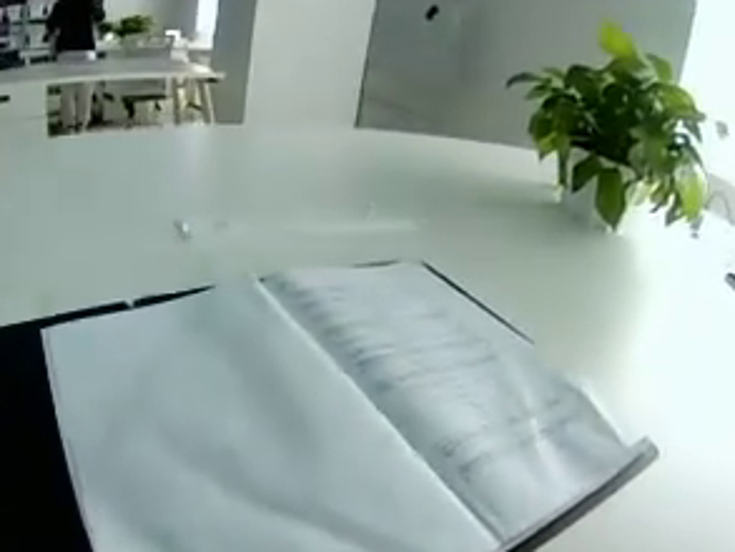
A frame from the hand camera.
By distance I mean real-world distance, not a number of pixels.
point [678, 139] ↔ point [525, 104] distance - 2207 mm
point [701, 267] to point [124, 217] straight line - 998 mm
point [124, 217] depth - 562 mm
distance camera to point [525, 104] - 2858 mm
distance camera to point [701, 267] - 903 mm
